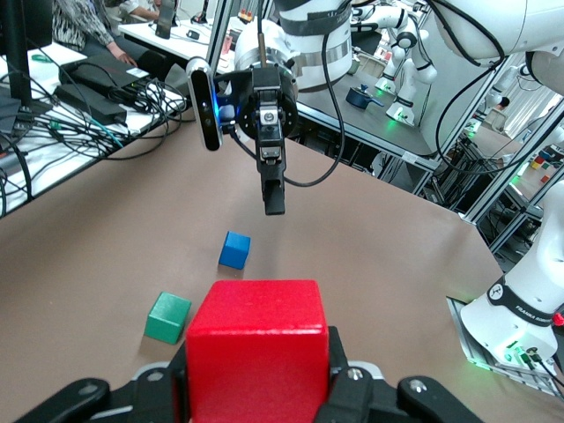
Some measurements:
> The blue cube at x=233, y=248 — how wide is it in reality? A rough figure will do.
~5 centimeters
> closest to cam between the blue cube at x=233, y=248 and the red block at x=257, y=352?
the red block
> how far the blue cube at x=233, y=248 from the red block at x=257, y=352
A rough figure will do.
~56 centimeters
